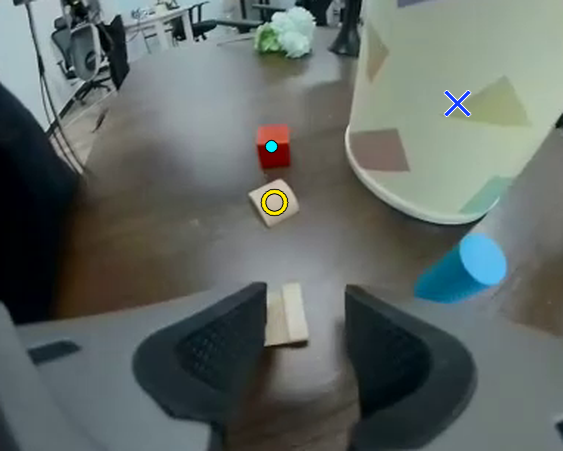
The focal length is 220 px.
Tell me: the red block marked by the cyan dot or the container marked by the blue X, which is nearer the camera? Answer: container
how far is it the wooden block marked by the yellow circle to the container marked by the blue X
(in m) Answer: 0.145
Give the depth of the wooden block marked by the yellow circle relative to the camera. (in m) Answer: 0.179
